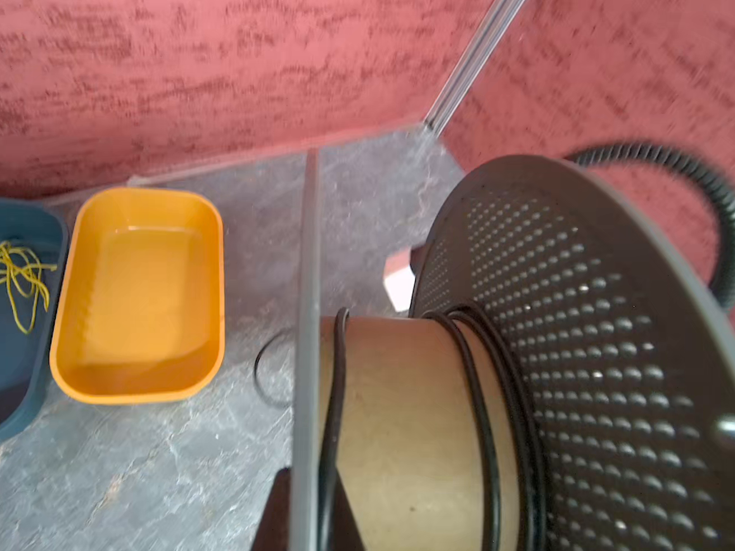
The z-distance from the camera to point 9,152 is 38.3 cm.
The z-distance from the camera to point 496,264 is 13.9 cm.
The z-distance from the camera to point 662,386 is 8.4 cm.
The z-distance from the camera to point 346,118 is 70.4 cm.
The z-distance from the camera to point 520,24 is 70.4 cm.
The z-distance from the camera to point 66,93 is 37.3 cm.
